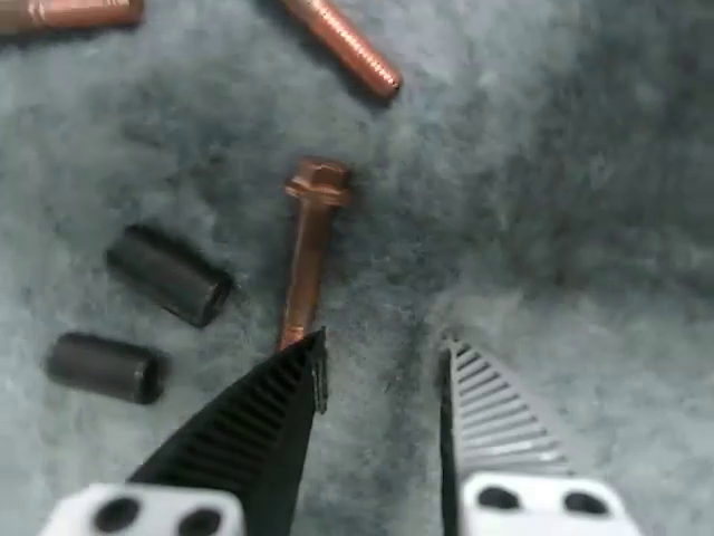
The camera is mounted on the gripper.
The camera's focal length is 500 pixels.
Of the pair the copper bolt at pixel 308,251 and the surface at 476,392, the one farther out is the copper bolt at pixel 308,251.
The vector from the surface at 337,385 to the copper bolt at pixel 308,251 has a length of 1.8 inches.
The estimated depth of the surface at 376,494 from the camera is 6.4 inches.
